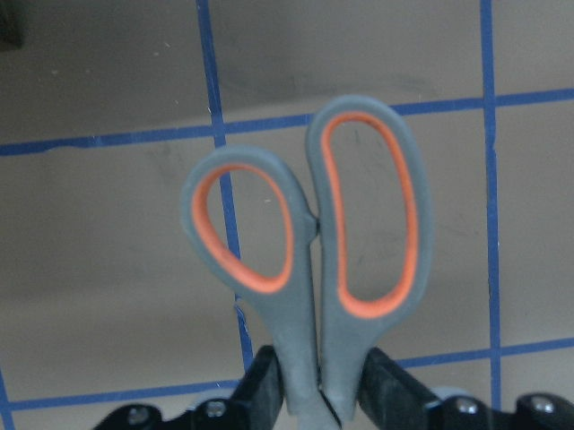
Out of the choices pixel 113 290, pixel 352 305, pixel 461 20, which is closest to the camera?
pixel 352 305

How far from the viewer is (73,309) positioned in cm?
38.0

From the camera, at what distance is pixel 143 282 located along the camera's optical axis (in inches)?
14.87

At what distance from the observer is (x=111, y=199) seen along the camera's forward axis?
0.36m

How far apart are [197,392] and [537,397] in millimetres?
353

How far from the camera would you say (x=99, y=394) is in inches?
15.53

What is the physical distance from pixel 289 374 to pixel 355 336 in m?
0.03

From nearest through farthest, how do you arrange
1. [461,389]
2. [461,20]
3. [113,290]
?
[461,20] < [113,290] < [461,389]

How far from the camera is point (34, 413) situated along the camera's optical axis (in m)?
0.40

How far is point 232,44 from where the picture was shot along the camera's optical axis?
347 millimetres

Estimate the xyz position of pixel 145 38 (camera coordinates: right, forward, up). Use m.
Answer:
(-0.118, 0.344, 0.147)

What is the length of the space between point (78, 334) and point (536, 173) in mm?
443

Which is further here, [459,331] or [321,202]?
[459,331]

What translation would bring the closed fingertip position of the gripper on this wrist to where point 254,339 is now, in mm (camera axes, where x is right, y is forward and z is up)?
(-44, 230, -57)

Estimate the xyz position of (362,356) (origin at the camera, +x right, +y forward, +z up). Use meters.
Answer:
(0.026, 0.143, -0.048)

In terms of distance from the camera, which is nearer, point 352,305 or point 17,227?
point 352,305

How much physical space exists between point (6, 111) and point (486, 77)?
1.344 ft

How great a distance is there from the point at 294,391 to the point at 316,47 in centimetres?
28.9

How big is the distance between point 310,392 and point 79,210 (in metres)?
0.30

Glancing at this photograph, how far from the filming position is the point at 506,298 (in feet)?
1.29

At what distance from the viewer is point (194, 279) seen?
0.38 meters

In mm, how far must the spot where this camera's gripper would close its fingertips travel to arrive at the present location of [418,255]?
215

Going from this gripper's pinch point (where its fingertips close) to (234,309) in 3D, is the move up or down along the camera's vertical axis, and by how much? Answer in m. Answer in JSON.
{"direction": "down", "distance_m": 0.028}

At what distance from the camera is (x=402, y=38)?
1.150ft

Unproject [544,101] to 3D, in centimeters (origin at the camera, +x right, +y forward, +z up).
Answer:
(22.5, 36.3, 10.1)

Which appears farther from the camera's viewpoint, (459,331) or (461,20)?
(459,331)

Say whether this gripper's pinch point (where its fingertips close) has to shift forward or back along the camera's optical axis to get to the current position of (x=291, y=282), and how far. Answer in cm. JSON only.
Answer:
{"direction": "back", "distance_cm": 2.5}
